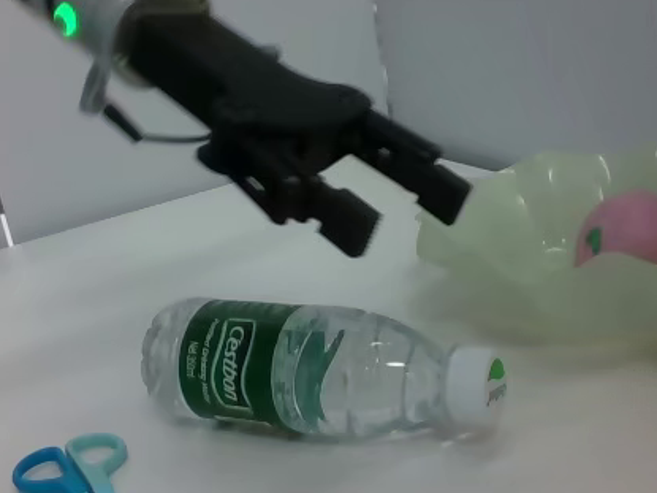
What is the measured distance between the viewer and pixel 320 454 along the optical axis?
1.458 feet

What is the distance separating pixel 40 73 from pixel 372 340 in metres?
0.548

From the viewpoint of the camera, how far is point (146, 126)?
913 millimetres

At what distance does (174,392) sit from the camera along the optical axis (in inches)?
18.54

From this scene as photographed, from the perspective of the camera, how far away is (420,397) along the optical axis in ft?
1.377

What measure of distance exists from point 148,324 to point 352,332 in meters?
0.232

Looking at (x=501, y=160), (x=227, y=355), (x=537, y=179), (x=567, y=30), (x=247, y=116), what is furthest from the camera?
(x=501, y=160)

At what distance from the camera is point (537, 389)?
1.542 feet

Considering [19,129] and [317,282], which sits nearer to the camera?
[317,282]

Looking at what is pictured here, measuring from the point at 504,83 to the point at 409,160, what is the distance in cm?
43.4

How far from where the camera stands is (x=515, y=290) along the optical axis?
486mm

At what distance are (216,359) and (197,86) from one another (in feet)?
0.433

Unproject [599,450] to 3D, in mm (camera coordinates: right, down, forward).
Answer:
(115, 86, 413)

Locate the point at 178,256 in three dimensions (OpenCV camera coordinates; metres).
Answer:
(-0.119, 0.008, 0.761)

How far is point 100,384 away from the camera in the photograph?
21.87 inches

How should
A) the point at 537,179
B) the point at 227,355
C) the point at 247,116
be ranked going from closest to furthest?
the point at 247,116 → the point at 227,355 → the point at 537,179

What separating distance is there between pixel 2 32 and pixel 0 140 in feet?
0.313

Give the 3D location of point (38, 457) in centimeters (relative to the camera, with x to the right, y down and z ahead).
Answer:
(-14.1, 10.2, 47.3)

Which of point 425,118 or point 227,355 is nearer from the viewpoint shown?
point 227,355

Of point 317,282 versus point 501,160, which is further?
point 501,160

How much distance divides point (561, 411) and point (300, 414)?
0.120 meters

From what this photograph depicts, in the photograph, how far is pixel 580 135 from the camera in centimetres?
74.1

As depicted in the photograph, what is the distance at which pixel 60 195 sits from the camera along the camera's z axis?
2.941 ft
